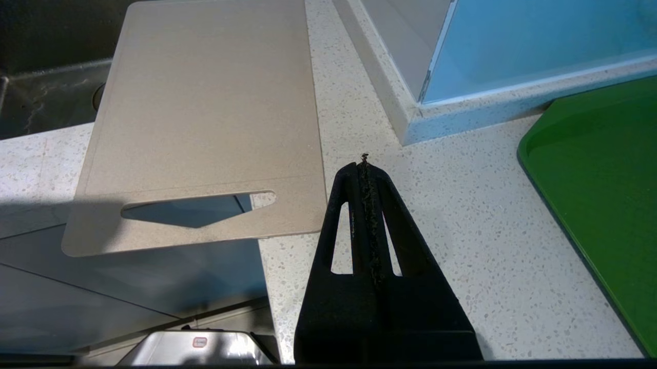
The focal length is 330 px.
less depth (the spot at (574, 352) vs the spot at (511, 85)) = The spot at (574, 352).
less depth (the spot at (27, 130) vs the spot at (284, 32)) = The spot at (284, 32).
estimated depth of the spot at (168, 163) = 35 cm.
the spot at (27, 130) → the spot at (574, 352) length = 92 cm.
